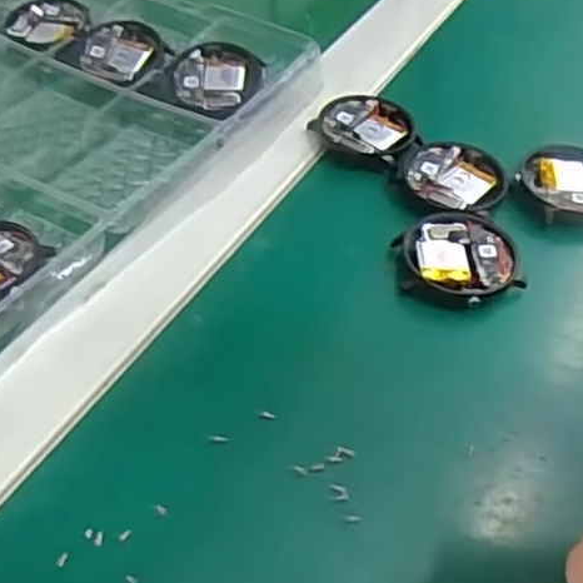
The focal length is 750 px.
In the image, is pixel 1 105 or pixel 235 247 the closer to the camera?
pixel 235 247

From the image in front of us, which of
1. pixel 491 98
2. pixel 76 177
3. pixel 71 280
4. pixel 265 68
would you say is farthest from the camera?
pixel 491 98

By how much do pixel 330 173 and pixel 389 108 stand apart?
48 mm

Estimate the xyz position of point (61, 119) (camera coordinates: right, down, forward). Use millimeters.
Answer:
(-111, -83, 363)

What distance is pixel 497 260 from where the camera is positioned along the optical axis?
0.294 m

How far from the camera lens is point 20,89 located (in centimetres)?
38.0

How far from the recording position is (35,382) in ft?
0.849

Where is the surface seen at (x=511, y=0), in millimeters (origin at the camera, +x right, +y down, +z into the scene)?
(199, -263, 677)

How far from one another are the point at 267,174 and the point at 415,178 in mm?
66

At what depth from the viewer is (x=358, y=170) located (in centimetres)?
33.9

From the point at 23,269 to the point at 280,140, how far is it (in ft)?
0.436

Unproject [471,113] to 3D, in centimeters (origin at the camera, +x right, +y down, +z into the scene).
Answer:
(18.4, -18.2, 76.6)

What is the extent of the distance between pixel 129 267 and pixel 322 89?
0.144 m

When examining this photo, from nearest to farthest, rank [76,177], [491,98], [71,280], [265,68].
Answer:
[71,280] < [76,177] < [265,68] < [491,98]

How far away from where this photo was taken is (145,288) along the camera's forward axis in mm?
292

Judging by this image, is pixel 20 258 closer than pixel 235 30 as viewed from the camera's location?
Yes

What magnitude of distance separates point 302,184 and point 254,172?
0.022 m

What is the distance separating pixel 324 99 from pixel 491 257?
0.124 m

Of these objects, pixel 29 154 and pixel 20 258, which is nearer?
pixel 20 258

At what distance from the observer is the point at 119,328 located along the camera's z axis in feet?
0.917

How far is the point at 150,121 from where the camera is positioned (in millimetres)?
354

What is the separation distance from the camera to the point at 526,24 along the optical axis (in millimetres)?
696

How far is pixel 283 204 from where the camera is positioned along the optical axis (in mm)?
326
